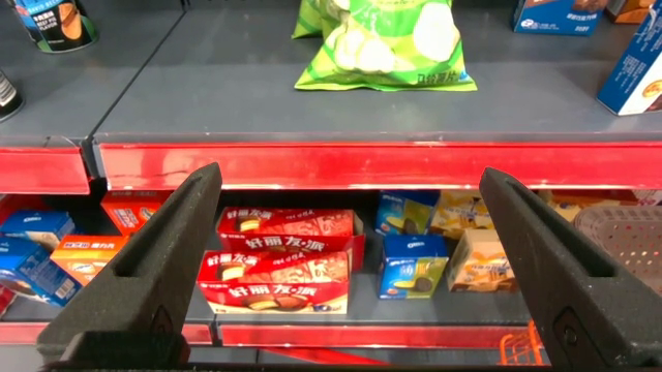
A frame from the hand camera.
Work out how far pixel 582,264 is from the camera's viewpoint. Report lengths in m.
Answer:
0.082
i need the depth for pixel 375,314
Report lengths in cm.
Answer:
57.1
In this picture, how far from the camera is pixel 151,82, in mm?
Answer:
344
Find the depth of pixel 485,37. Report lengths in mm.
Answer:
440
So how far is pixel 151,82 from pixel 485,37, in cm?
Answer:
40.6
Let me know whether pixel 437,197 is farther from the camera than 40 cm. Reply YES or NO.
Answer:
YES
